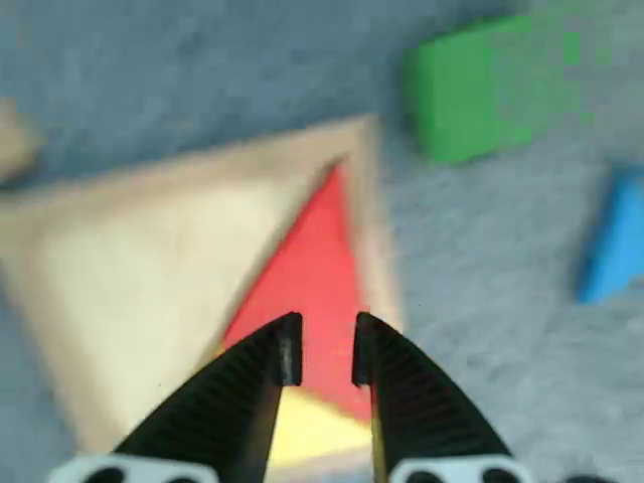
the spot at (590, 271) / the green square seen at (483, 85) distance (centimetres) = 7.7
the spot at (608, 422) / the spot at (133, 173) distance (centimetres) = 19.8
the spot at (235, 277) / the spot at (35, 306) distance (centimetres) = 6.7
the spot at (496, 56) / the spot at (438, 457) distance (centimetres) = 10.8
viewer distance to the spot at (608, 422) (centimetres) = 18.1
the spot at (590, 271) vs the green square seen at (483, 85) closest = green square seen at (483, 85)
